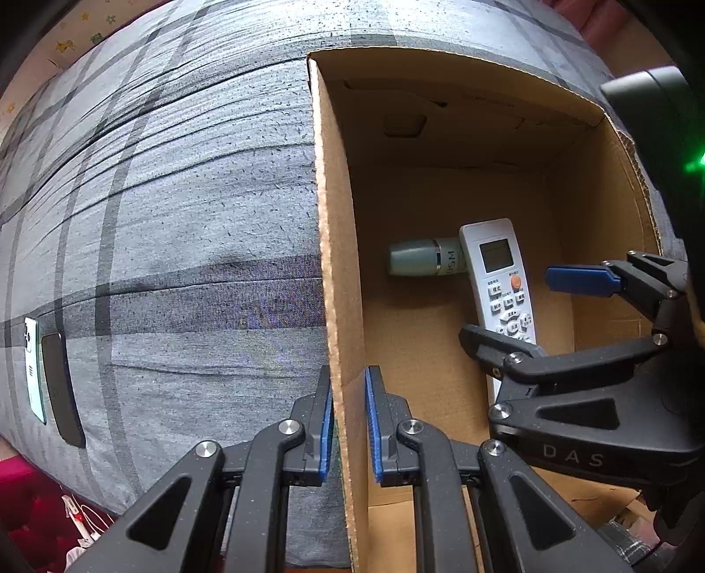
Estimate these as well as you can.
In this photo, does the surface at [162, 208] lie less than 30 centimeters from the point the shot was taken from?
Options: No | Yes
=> Yes
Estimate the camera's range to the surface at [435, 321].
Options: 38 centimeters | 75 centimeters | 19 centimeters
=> 19 centimeters
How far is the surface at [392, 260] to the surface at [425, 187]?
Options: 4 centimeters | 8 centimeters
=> 8 centimeters
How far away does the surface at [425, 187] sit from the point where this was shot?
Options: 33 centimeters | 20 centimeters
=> 20 centimeters
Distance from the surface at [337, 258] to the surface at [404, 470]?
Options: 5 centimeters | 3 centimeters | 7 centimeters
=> 7 centimeters
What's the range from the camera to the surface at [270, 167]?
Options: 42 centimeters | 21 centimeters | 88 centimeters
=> 21 centimeters
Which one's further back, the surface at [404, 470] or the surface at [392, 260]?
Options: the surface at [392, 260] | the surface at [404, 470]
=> the surface at [392, 260]
